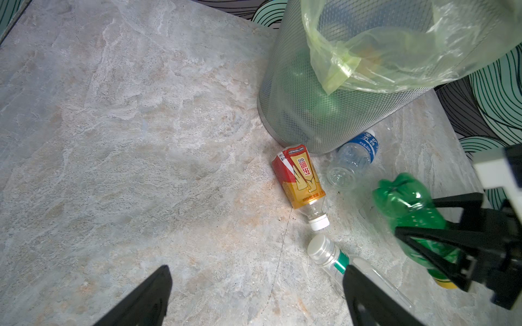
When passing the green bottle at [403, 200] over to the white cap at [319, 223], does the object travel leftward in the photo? Yes.
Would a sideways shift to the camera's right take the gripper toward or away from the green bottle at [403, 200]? Toward.
